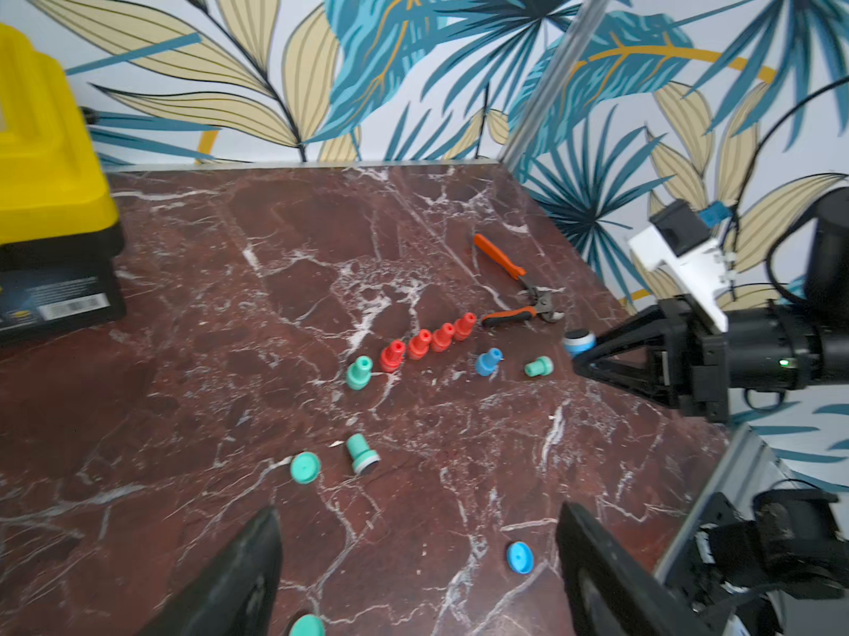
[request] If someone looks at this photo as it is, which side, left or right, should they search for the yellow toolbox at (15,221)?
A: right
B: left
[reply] B
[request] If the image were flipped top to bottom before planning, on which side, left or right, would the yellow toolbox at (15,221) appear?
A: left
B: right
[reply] A
